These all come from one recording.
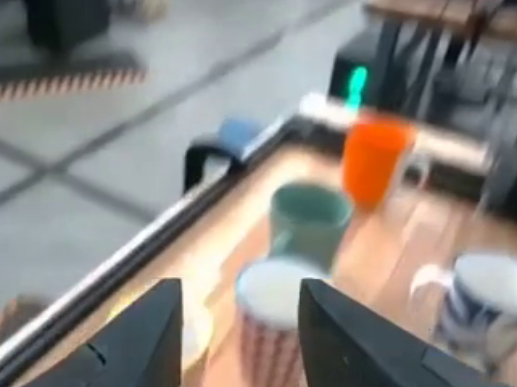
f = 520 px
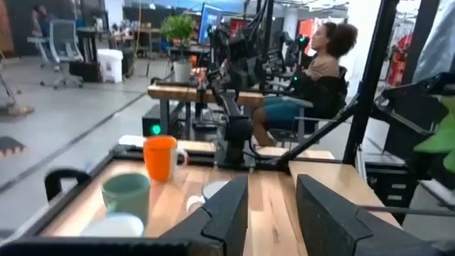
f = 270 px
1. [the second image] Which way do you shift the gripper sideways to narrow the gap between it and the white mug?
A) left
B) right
A) left
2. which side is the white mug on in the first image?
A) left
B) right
B) right
